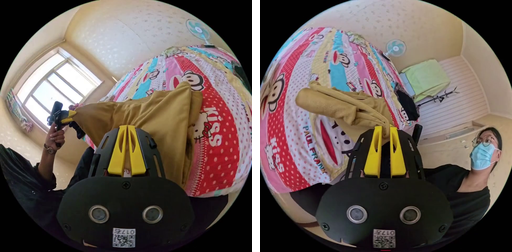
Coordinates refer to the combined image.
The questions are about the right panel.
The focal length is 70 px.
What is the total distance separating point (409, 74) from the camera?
5.761 feet

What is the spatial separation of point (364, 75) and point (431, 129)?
2.483m

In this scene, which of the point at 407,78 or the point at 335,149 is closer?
the point at 335,149

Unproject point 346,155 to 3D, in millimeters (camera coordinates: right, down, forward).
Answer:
(-150, 101, 239)

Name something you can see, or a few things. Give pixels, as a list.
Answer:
- mustard-yellow thermal shirt [338, 107]

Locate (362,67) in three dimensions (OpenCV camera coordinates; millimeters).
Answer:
(-201, -510, 475)

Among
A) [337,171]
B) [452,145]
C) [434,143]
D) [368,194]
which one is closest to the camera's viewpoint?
[368,194]

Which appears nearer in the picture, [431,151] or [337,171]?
[337,171]

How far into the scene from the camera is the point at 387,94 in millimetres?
639

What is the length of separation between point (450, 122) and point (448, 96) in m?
0.804

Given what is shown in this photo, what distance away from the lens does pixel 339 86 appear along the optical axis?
29.7 cm

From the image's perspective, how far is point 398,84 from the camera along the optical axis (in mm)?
871

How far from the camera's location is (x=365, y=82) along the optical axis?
0.460 meters

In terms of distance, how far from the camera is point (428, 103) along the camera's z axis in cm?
206.8

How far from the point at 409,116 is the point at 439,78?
6.015 feet

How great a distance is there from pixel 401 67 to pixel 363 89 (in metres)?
2.070

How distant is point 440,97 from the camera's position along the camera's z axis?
66.57 inches

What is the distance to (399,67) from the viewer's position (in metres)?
1.654
